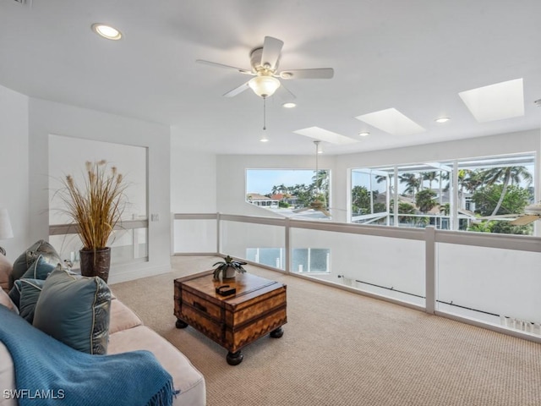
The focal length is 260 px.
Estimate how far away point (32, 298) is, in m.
1.413
